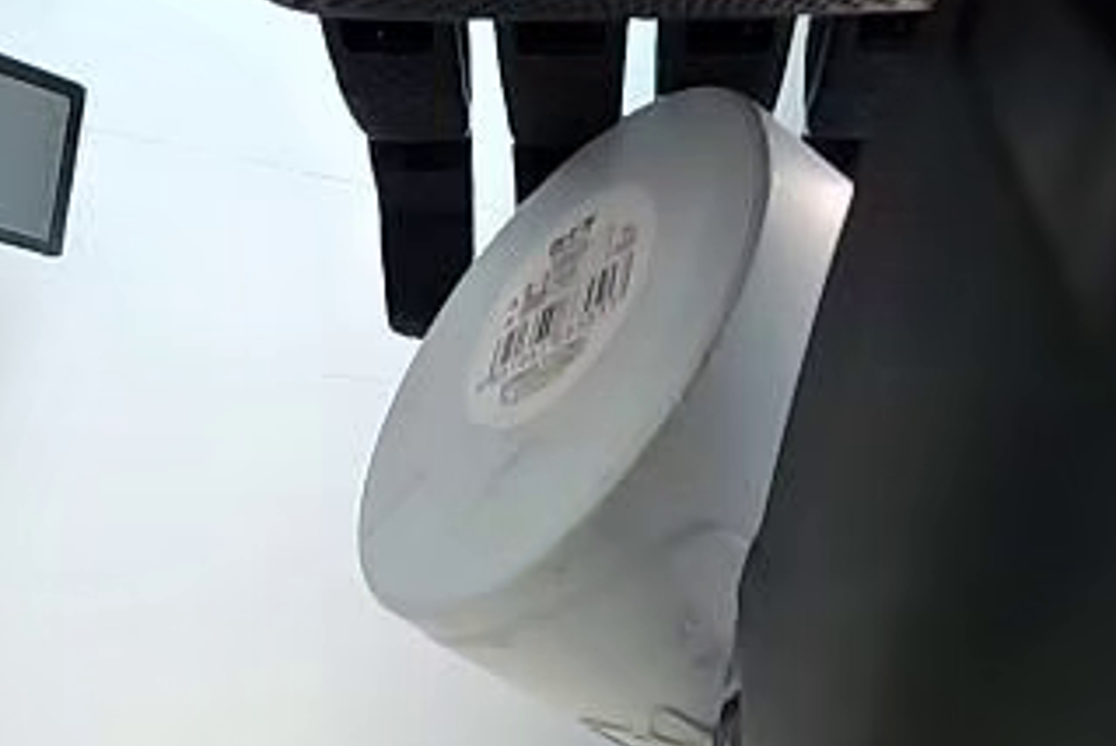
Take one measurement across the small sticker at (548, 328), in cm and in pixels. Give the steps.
True size: about 2.8 cm
Edge pixels: (474, 419), (649, 205)
Apparent size = sqrt((649 - 474)^2 + (419 - 205)^2) = 276 px
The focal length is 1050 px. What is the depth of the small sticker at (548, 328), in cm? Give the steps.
Depth = focal length * true size / apparent size = 1050 * 2.8 / 276 = 10.7 cm
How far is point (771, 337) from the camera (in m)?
0.09
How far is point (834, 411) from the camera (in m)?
0.06
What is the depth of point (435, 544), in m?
0.10
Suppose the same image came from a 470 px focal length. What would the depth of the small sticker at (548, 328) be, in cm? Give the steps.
Depth = focal length * true size / apparent size = 470 * 2.8 / 276 = 4.8 cm
